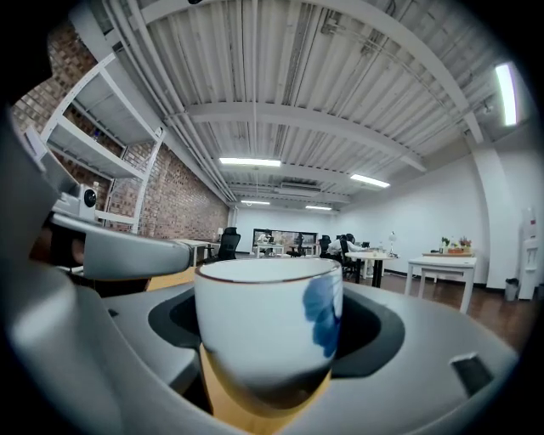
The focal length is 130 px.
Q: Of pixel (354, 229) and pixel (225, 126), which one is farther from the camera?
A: pixel (354, 229)
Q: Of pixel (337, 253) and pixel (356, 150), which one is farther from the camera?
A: pixel (337, 253)
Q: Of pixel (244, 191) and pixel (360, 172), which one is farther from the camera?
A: pixel (244, 191)
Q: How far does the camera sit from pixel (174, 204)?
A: approximately 2.09 m
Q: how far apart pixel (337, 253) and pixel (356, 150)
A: approximately 2.47 m
